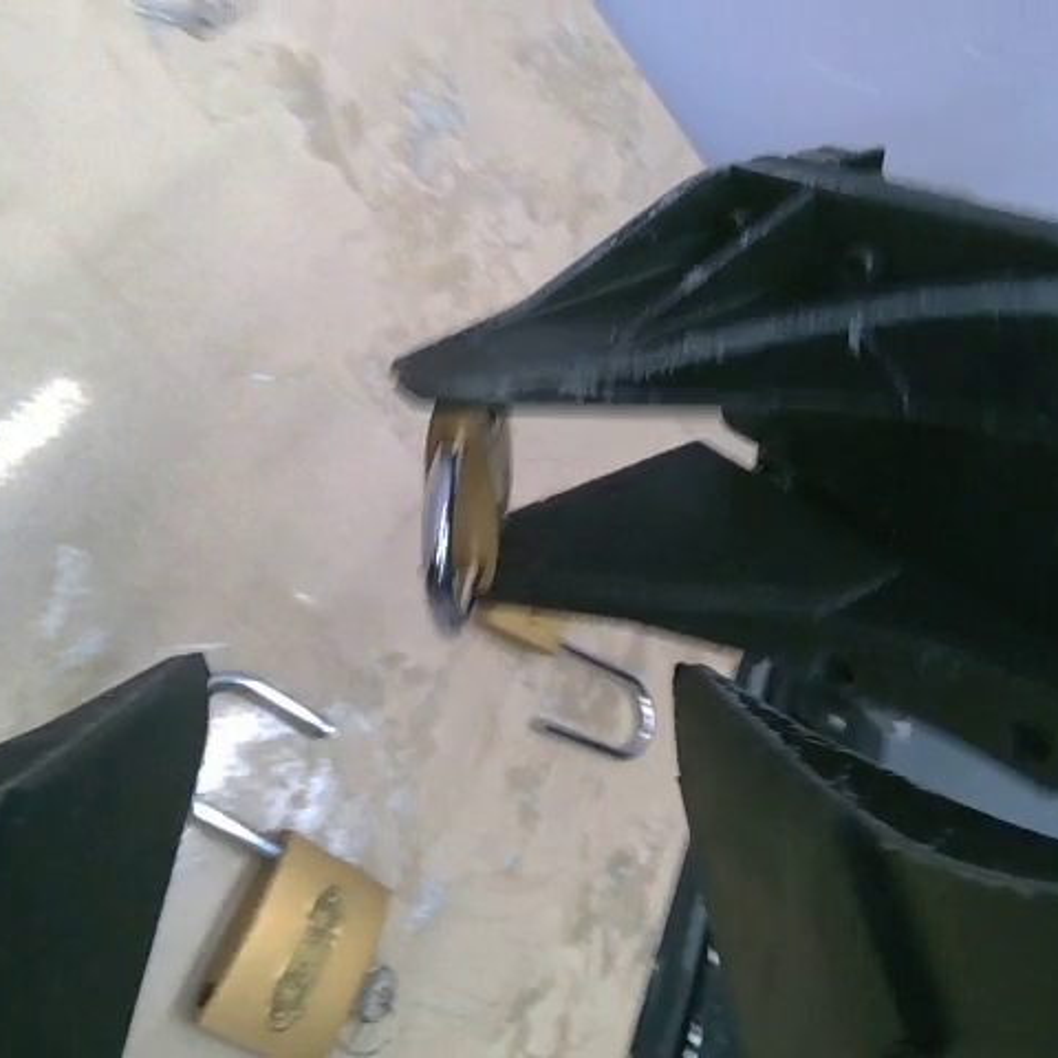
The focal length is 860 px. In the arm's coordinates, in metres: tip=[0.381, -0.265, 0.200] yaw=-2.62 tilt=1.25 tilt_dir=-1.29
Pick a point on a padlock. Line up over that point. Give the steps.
Padlock: at (296, 953)
Spot straight below the gripper: (120, 750)
Gap right in the image ≈ 0.063 m
Gap up in the image ≈ -0.065 m
Image right, in the arm's axes = (cos(yaw), sin(yaw)) = (cos(-2.62), sin(-2.62)) = (-0.867, -0.498)
Image up, in the arm's axes = (-sin(yaw), cos(yaw)) = (0.498, -0.867)
Move = gap right · image right + gap up · image up = 0.063 · (-0.867, -0.498) + (-0.065) · (0.498, -0.867) = (-0.087, 0.025) m
Target = tip + move = (0.381, -0.265) + (-0.087, 0.025) = (0.294, -0.240) m
Distance to move = √((-0.087)² + 0.025²) = 0.091 m
Lined up before moving (within 0.02 m)? 0.091 ≥ 0.02, so no
